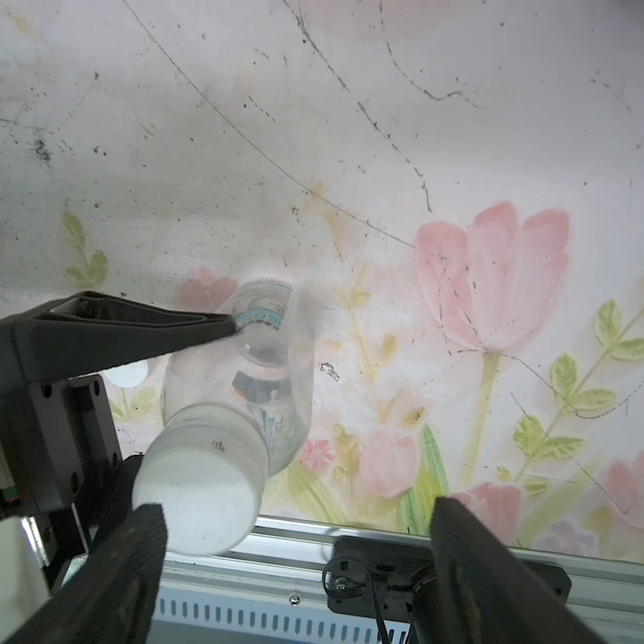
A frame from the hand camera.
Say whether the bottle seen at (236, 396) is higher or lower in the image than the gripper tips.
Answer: higher
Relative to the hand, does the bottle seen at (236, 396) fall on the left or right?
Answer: left
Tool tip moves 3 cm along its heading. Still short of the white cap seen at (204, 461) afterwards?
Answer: no
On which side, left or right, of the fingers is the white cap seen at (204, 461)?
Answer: left
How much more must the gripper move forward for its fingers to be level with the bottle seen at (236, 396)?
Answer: around 0.045 m
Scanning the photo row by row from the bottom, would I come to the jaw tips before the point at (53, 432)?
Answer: yes
